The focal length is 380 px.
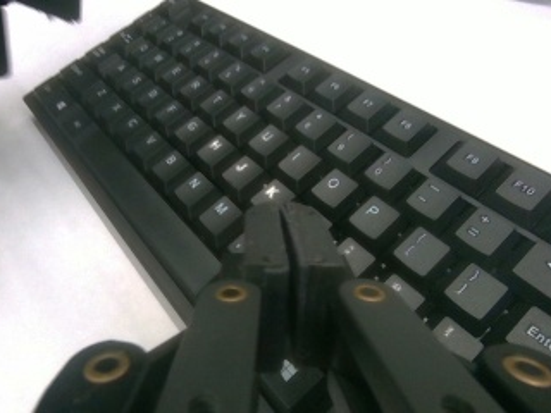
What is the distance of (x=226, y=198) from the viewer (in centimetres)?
15.0

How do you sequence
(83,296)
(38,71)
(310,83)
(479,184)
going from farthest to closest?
(38,71), (310,83), (83,296), (479,184)

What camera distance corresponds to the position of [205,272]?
0.135m

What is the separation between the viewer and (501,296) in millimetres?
115

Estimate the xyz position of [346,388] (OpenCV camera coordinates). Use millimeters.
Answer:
(13, 32, 67)

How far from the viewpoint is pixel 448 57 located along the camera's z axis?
207 millimetres

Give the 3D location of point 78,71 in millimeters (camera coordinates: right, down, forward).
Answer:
(-120, -83, 218)

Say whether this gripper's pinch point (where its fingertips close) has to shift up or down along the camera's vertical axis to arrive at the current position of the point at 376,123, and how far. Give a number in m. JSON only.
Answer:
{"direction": "up", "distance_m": 0.042}

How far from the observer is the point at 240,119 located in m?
0.172

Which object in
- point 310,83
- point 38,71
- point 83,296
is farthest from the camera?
point 38,71

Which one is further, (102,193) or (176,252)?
(102,193)

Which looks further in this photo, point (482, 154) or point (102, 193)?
point (102, 193)

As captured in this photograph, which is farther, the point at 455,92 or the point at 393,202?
the point at 455,92

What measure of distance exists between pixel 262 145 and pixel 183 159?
0.118 ft

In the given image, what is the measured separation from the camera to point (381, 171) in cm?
14.4

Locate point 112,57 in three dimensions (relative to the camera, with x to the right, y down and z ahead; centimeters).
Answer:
(-9.9, -9.1, 22.0)

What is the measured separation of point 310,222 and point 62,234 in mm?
142

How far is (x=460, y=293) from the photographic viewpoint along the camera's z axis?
11.7 cm

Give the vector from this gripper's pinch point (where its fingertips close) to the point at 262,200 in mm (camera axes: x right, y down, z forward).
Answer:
(-5, -9, 34)

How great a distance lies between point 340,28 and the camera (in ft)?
0.772

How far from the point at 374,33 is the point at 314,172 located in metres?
0.126

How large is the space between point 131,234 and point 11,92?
18.7cm

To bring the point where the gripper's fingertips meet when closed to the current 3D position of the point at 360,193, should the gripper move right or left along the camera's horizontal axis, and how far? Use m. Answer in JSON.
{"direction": "right", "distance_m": 0.032}

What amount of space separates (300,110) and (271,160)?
0.096ft

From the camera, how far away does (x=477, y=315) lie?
113 millimetres

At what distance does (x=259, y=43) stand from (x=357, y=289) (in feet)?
0.554

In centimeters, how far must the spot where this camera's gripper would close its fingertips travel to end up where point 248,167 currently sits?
5.0
